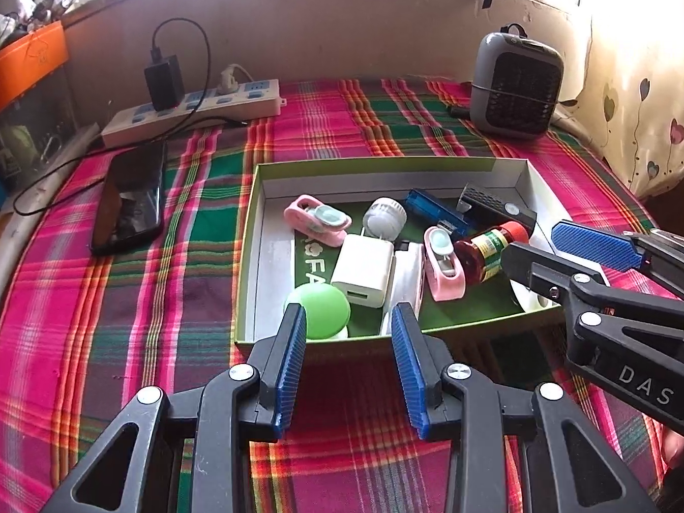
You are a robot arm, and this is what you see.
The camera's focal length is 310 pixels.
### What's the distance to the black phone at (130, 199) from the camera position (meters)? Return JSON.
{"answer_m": 0.242}

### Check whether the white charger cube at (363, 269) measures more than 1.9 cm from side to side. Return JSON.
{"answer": true}

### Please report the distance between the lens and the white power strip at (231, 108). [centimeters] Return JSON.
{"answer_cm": 34.5}

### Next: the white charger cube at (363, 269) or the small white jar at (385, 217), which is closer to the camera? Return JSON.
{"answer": "white charger cube"}

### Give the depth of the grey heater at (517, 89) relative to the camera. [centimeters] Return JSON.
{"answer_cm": 30.4}

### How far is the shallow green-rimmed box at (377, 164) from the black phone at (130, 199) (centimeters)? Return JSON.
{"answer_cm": 22.8}

